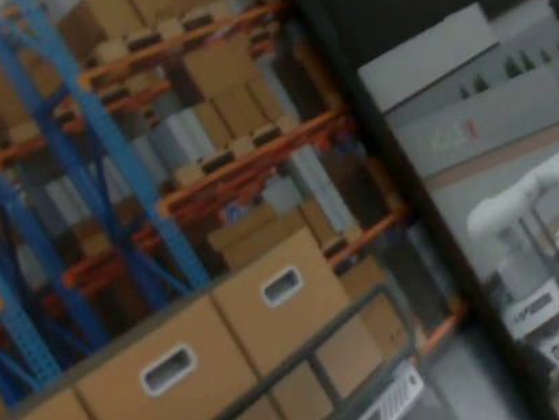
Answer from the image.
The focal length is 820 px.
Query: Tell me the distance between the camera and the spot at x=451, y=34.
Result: 16.7 centimeters
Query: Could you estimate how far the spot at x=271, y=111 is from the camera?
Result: 14.6 centimeters
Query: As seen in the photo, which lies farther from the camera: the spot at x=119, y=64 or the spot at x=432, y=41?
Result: the spot at x=432, y=41
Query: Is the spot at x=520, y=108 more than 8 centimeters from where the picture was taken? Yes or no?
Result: yes
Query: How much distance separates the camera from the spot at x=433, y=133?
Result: 16.0 centimeters
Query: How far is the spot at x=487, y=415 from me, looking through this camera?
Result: 15.1 centimeters
